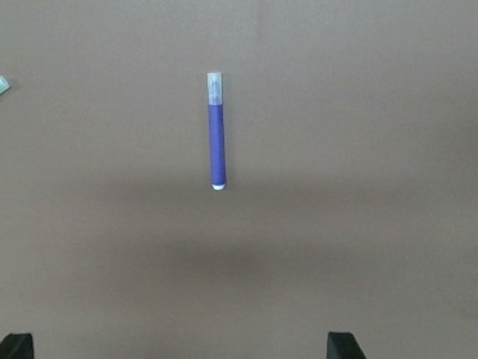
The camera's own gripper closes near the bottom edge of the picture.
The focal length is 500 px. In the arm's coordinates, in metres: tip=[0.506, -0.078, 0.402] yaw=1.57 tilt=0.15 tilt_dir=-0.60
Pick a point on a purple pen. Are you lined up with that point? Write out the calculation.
Purple pen: pixel (215, 130)
Going straight down, the gripper lands at: (234, 135)
Gap right in the image ≈ -0.020 m
Gap up in the image ≈ 0.008 m
Image right, in the arm's axes = (cos(yaw), sin(yaw)) = (cos(1.57), sin(1.57)) = (0.001, 1.000)
Image up, in the arm's axes = (-sin(yaw), cos(yaw)) = (-1.000, 0.001)
Move = gap right × image right + gap up × image up = -0.020 × (0.001, 1.000) + 0.008 × (-1.000, 0.001) = (-0.008, -0.020) m
Goal = tip + move = (0.506, -0.078) + (-0.008, -0.020) = (0.498, -0.098) m
Length of the move = √((-0.008)² + (-0.020)²) = 0.022 m
Lined up (within 0.02 m)? 0.022 ≥ 0.02, so no
